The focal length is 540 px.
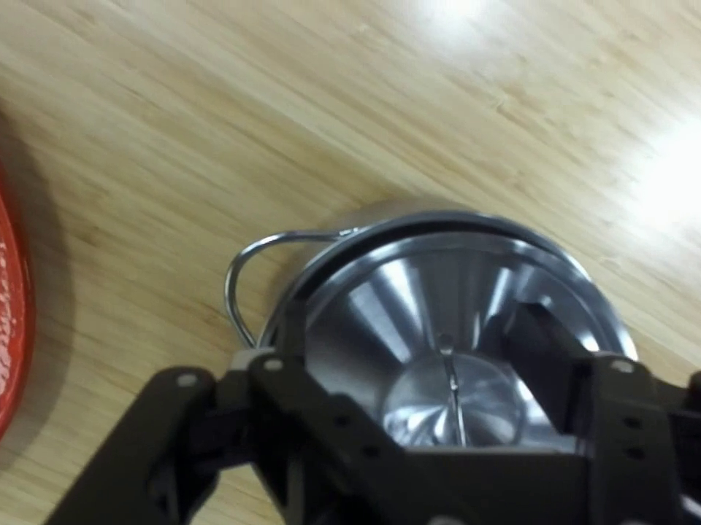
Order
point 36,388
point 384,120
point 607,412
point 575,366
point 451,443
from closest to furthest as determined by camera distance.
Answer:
point 607,412
point 575,366
point 451,443
point 384,120
point 36,388

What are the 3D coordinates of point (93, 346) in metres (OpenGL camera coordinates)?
(-0.110, -0.036, -0.223)

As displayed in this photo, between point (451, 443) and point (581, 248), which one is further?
point (581, 248)

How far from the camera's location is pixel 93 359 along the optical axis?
0.738ft

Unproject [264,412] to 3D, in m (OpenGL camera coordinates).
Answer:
(-0.018, -0.031, -0.111)

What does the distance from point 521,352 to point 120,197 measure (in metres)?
0.155

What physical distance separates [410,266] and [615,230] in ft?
0.332

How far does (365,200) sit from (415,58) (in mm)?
54

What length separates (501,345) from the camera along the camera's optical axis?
0.177 metres

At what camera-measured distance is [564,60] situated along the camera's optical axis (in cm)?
19.8

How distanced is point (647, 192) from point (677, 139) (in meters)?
0.022

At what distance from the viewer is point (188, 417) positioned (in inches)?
3.97

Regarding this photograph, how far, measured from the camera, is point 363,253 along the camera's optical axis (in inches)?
6.65

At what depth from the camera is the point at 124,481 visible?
0.083 m

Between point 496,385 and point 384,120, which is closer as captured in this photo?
point 496,385

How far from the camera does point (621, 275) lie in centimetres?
22.8

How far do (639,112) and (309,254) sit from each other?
0.134 m

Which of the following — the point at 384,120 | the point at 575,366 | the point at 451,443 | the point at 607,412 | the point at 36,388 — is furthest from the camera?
the point at 36,388

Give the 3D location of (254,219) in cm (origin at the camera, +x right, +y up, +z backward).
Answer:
(-3.8, 1.7, -20.9)

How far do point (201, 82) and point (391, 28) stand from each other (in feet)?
0.230

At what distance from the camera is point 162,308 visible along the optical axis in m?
0.219

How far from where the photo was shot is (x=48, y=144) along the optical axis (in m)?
0.194

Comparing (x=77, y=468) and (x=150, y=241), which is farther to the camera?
(x=77, y=468)
